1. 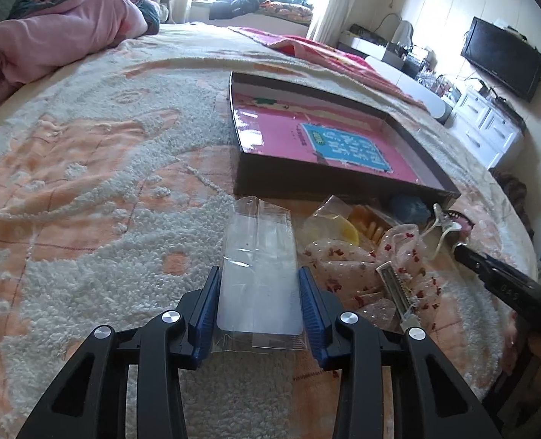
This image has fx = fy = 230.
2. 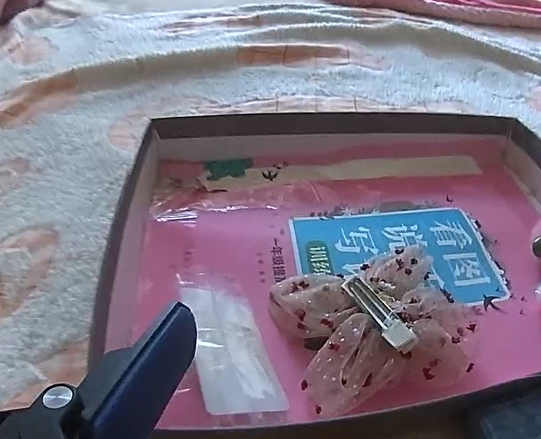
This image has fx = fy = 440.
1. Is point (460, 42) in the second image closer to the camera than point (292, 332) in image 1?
no
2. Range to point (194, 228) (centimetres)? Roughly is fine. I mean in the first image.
14cm
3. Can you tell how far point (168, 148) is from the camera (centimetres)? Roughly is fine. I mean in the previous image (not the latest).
20cm
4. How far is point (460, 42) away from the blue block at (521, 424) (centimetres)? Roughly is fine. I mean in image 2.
54cm
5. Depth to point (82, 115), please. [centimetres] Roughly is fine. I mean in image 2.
39cm
